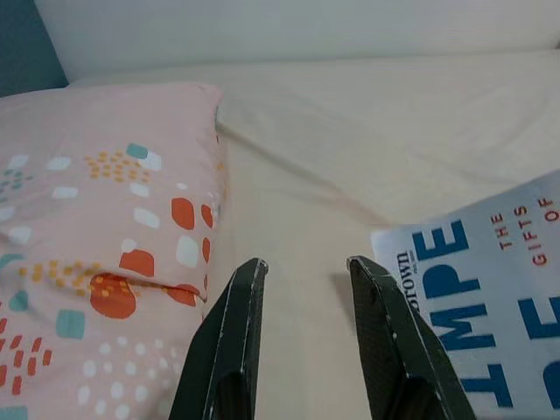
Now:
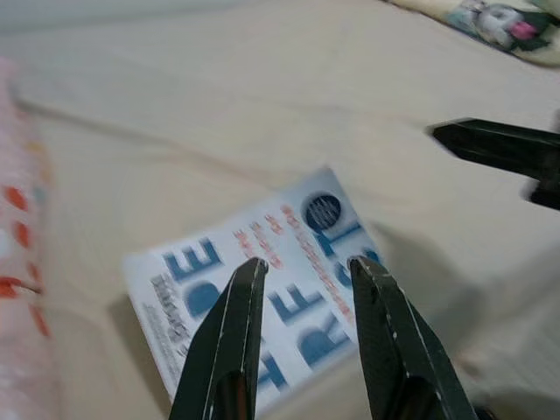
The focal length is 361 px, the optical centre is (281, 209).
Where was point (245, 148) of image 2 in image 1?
[403, 207]
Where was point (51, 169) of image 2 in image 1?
[229, 188]
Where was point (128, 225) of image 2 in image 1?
[281, 257]
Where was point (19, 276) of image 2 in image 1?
[199, 287]
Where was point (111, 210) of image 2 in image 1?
[270, 239]
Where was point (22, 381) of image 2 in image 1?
hidden
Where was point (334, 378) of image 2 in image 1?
out of view
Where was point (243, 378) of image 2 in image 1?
on the gripper
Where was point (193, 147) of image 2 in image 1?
[352, 195]
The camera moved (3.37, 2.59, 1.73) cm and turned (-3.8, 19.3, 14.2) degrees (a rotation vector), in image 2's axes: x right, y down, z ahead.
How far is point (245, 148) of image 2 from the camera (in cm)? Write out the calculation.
Match in image 1: (403, 207)
Lens distortion: small
Corrected for the turn = (403, 207) rotated by (3.8, -19.3, -14.2) degrees = (272, 170)
Disparity in x = 272 − 245 = 27 px
Pixels from centre = 272 − 281 = -9 px
Depth = (focal length × move right − pixels from centre × move ahead) / disparity = (361 × 3.37 − (-9) × 1.73) / 27 = (1216.57 − (-15.57)) / 27 = 1232.14 / 27 = 45.6 cm
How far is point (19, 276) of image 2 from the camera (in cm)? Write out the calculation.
Match in image 1: (199, 287)
Lens distortion: small
Corrected for the turn = (199, 287) rotated by (3.8, -19.3, -14.2) degrees = (82, 307)
Disparity in x = 82 − 19 = 63 px
Pixels from centre = 82 − 281 = -199 px
Depth = (focal length × move right − pixels from centre × move ahead) / disparity = (361 × 3.37 − (-199) × 1.73) / 63 = (1216.57 − (-344.27)) / 63 = 1560.84 / 63 = 24.8 cm
